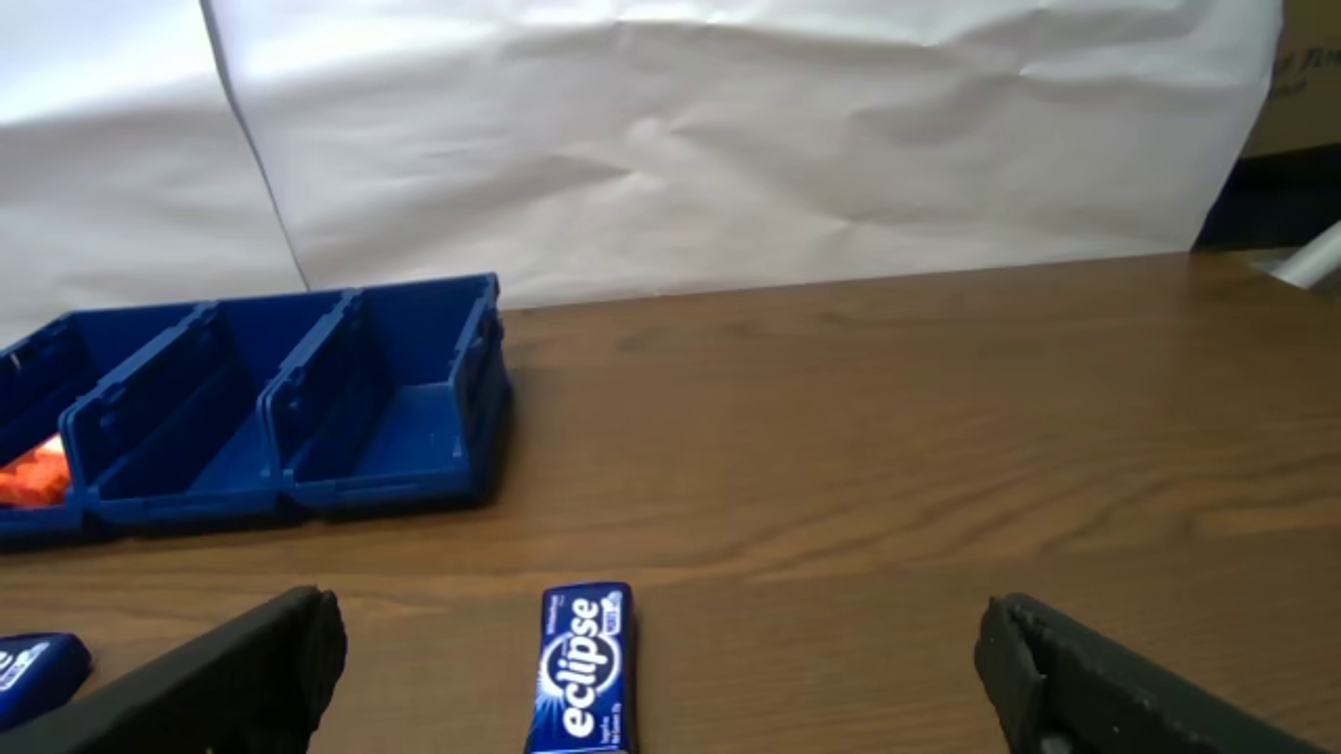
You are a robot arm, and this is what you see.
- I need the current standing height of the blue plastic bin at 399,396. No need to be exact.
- 3 in
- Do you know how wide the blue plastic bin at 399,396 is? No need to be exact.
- 5 in
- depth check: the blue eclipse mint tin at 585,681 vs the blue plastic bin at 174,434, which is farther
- The blue plastic bin
